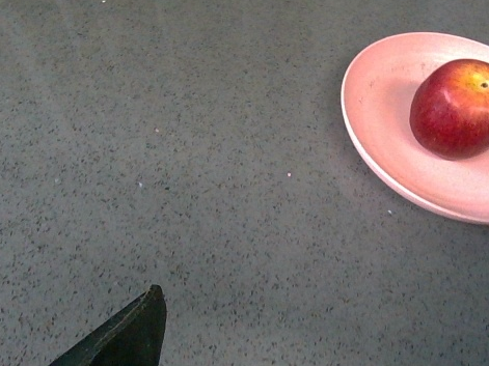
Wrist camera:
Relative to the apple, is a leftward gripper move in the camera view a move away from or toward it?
away from
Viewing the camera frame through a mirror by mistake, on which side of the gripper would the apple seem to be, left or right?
left
